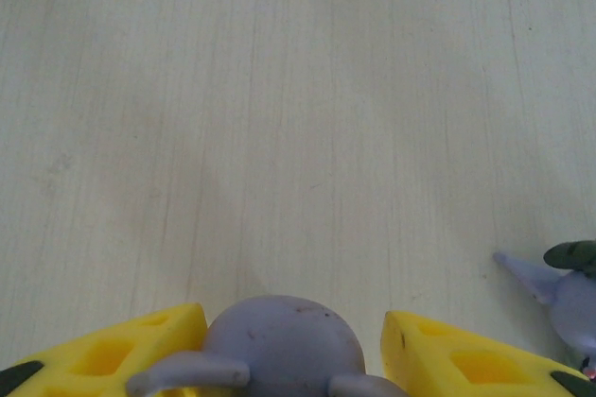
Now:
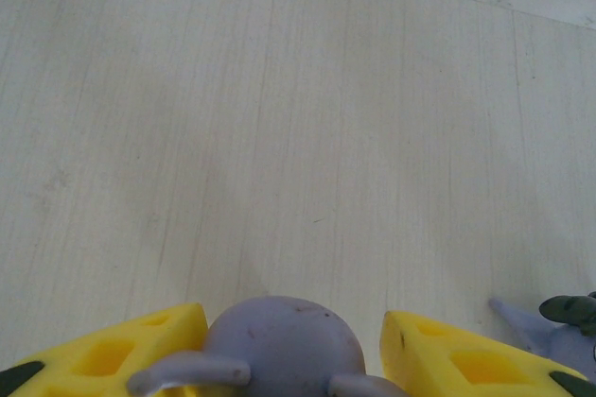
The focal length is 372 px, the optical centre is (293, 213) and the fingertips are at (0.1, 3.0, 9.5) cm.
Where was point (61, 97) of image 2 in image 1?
[58, 84]
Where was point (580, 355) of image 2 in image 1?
[586, 298]
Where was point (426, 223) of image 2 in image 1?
[425, 182]
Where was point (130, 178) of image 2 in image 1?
[129, 156]
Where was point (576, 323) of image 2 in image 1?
[580, 267]
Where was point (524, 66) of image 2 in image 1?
[519, 18]
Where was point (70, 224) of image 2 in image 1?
[76, 204]
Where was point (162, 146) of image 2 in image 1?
[158, 124]
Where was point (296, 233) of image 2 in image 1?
[294, 199]
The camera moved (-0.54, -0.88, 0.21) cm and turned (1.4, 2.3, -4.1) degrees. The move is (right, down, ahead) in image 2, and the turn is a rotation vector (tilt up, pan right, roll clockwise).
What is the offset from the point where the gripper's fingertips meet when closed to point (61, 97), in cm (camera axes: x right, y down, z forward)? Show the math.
Match in image 1: (58, 84)
Lens distortion: small
Without the rotation = (58, 84) rotated by (-1.4, -2.3, 4.1) degrees = (49, 74)
Shift in y = 74 - 97 = -23 px
Pixels from centre = 74 - 213 = -139 px
Depth = (focal length · move down - pixels from centre · move ahead) / shift = (372 · (-0.88) - (-139) · 0.21) / (-23) = (-327.36 - (-29.19)) / (-23) = -298.17 / (-23) = 13.0 cm
Right of the camera ≈ -8.3 cm
Down from the camera ≈ -4.1 cm
From the fingertips = (right, down, depth) - fingertips = (-8.3, -4.1, 13.0) - (0.1, 3.0, 9.5) = (-8.4, -7.1, 3.5) cm
Between the fingers? no
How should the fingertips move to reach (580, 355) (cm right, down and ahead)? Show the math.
Match in image 1: (586, 298)
Lens distortion: small
Without the rotation = (586, 298) rotated by (-1.4, -2.3, 4.1) degrees = (557, 325)
Shift in y = 325 - 355 = -30 px
Pixels from centre = 325 - 213 = 112 px
Depth = (focal length · move down - pixels from centre · move ahead) / shift = (372 · (-0.88) - 112 · 0.21) / (-30) = (-327.36 - 23.52) / (-30) = -350.88 / (-30) = 11.7 cm
Right of the camera = (x - centre x) · depth / focal length = (580 - 293) · 11.7 / 372 = 9.0 cm
Down from the camera = (y - centre y) · depth / focal length = (355 - 213) · 11.7 / 372 = 4.5 cm
From the fingertips = (right, down, depth) - fingertips = (9.0, 4.5, 11.7) - (0.1, 3.0, 9.5) = (8.9, 1.5, 2.2) cm
Between the fingers? no
